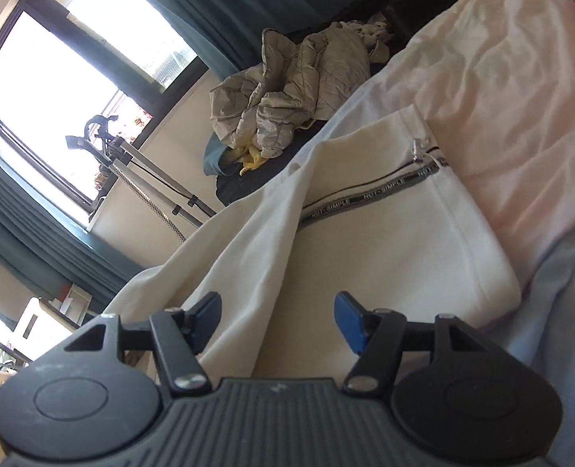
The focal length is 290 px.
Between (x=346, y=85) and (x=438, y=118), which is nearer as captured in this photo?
(x=438, y=118)

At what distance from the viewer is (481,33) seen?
0.833 feet

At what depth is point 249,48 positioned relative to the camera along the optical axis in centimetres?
115.0

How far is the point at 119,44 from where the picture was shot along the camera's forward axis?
1.154m

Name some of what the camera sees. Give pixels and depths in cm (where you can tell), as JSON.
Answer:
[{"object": "crumpled grey quilt", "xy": [291, 78], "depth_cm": 88.6}, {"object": "bed sheet", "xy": [519, 113]}, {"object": "metal stand", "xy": [146, 163], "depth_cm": 104.8}]

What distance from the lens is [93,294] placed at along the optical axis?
154.9 centimetres

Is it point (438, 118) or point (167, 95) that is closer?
point (438, 118)

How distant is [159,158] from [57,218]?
2.367 feet

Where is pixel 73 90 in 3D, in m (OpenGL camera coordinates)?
(-1.242, 0.835, -1.219)

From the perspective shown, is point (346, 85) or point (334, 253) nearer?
point (334, 253)

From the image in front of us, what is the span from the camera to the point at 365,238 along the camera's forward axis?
0.228m

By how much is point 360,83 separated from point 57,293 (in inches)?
82.32

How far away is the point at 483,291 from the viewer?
0.123 meters

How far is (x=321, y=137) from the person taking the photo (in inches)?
14.37

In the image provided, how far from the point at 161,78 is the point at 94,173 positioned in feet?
2.442

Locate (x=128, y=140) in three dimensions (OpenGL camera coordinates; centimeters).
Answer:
(-89.3, 52.8, -142.2)

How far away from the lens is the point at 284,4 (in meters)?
1.088

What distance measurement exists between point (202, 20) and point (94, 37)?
68.4 cm
